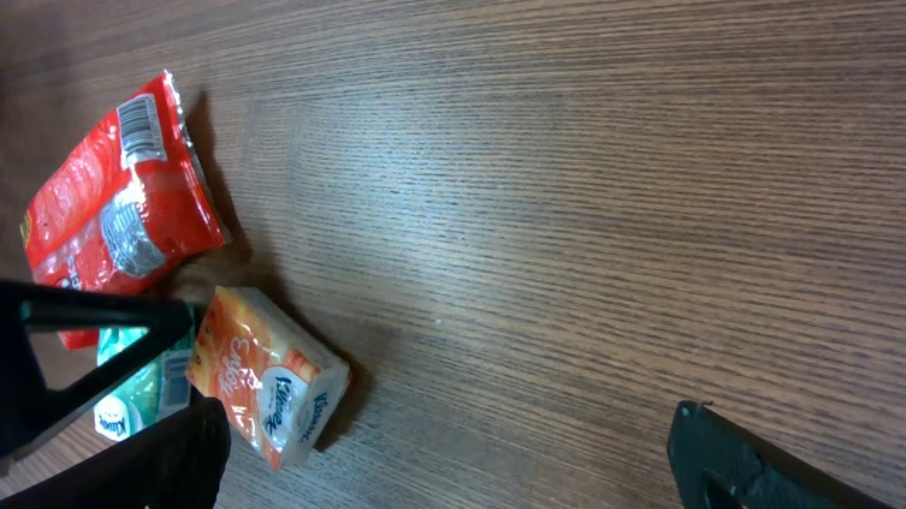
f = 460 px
claw tip to the packet at (121, 217) distance: 22.9 cm
